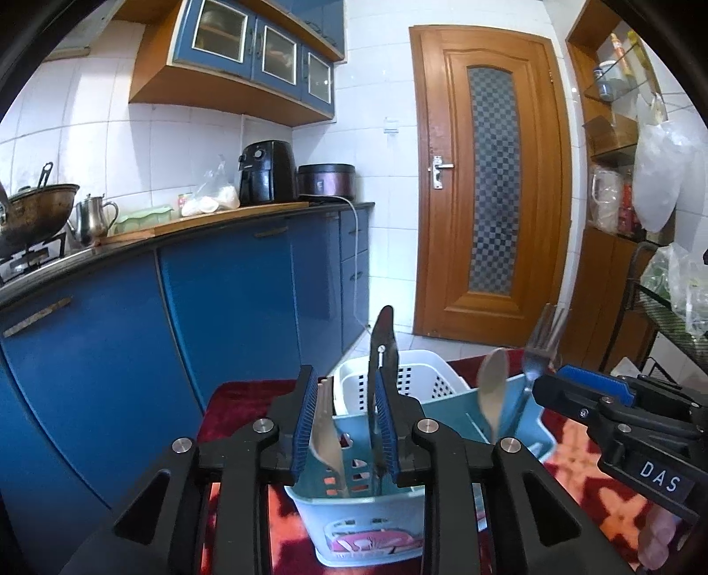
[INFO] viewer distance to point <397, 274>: 158cm
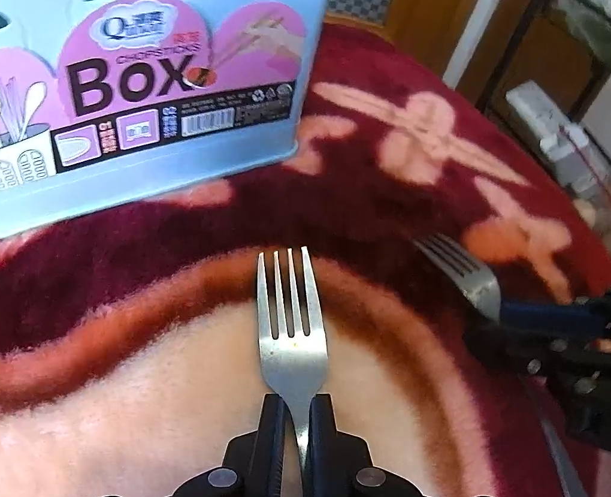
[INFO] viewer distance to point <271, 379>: 12cm
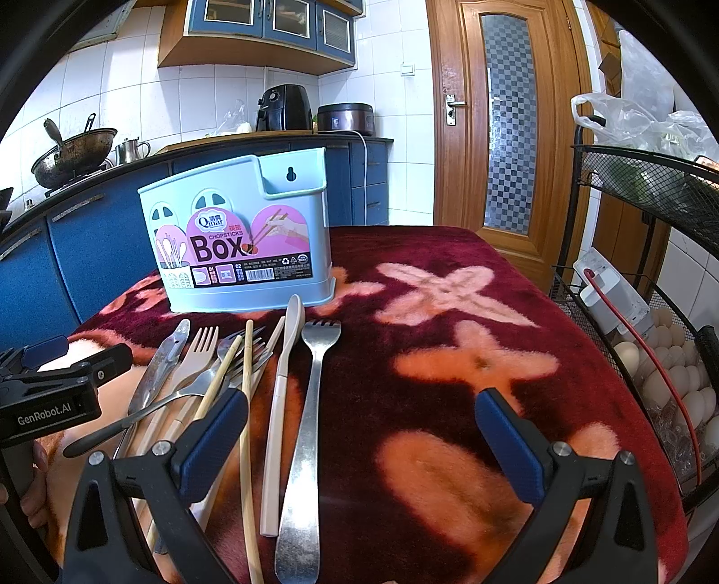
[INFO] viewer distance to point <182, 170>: 57cm
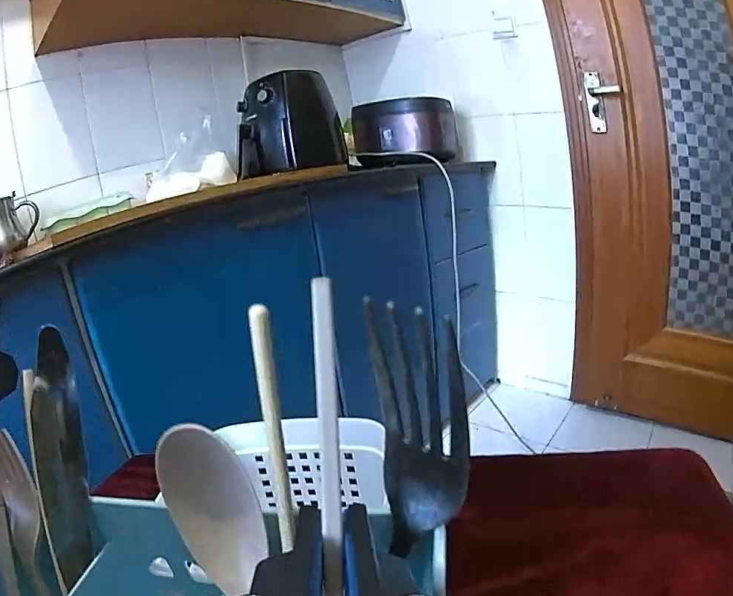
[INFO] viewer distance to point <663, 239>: 109cm
